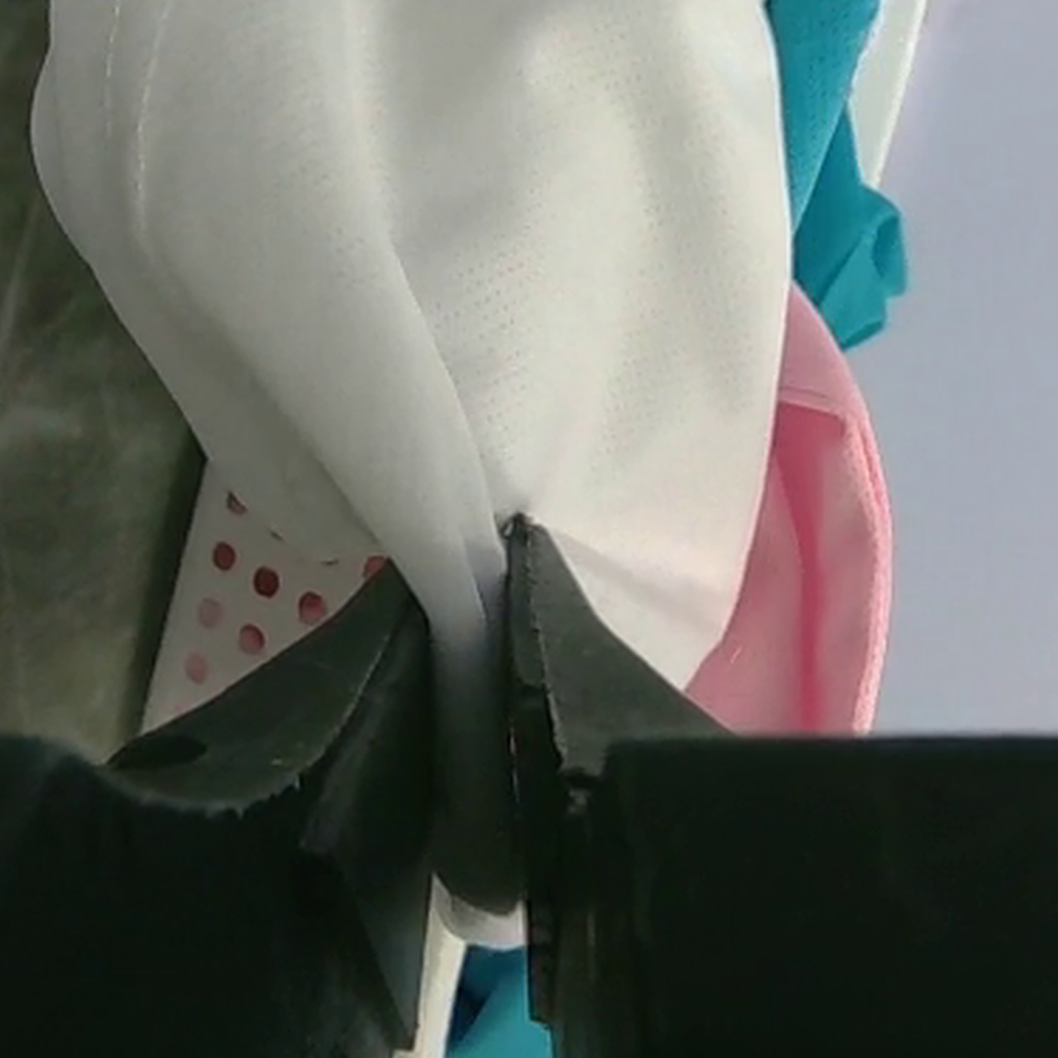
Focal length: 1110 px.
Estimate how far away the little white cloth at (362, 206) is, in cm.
14.7
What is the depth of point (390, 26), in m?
0.137
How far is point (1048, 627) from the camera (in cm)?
38.1
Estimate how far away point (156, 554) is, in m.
0.218
